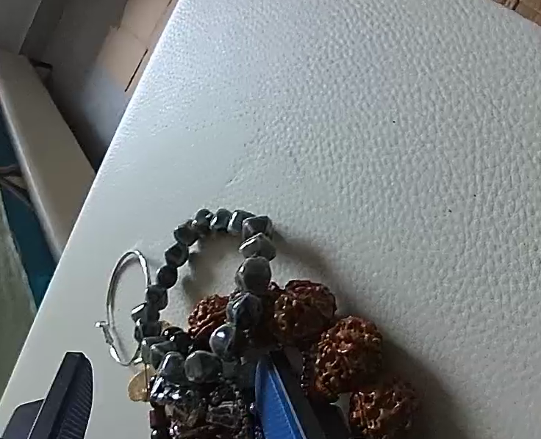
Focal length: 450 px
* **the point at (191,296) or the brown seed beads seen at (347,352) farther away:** the point at (191,296)
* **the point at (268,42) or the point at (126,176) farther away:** the point at (126,176)
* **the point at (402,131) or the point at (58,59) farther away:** the point at (58,59)
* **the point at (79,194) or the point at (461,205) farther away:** the point at (79,194)
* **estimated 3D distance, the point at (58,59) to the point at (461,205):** 154.3cm
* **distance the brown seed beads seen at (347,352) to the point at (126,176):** 13.9cm
